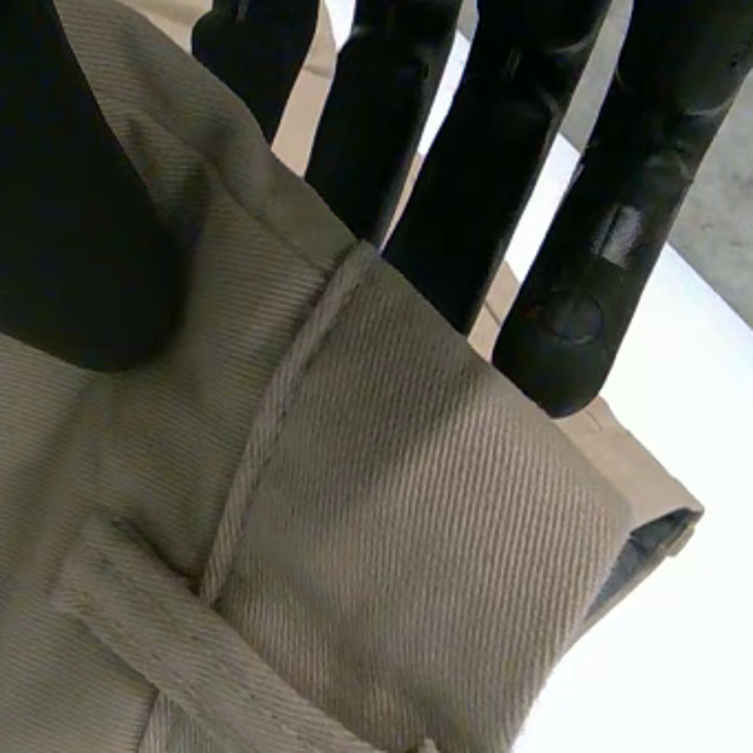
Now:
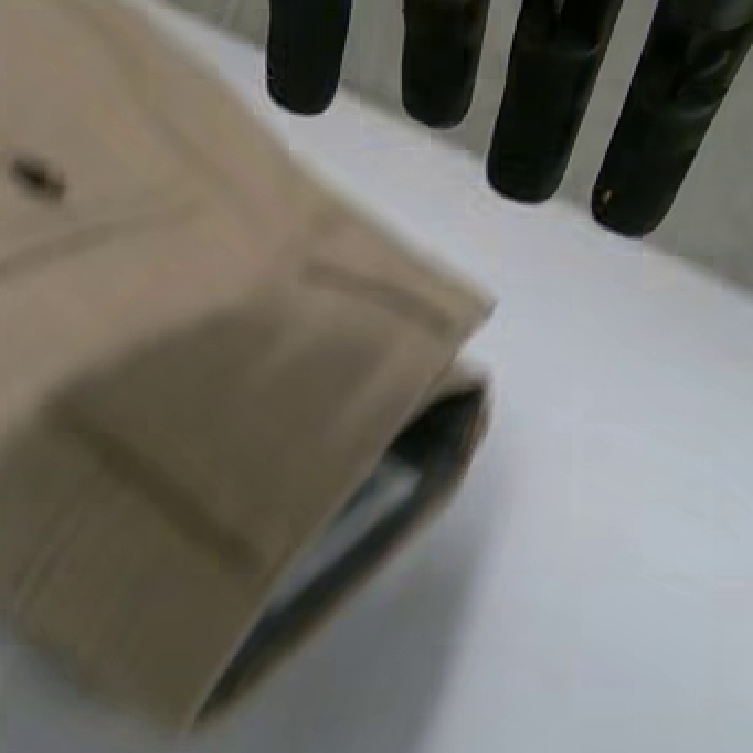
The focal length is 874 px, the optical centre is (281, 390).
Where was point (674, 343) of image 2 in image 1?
out of view
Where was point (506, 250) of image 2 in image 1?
[686, 361]
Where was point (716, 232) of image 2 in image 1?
out of view
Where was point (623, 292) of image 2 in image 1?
out of view
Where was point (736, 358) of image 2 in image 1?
out of view
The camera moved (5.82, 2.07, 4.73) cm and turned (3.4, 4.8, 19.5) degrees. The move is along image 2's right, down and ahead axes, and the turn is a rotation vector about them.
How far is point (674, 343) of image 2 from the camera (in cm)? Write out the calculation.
Same point in image 1: out of view, so can't triangulate
Depth ≈ 50.1 cm
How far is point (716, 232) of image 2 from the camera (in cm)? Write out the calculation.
Same point in image 1: out of view, so can't triangulate
Depth ≈ 57.9 cm
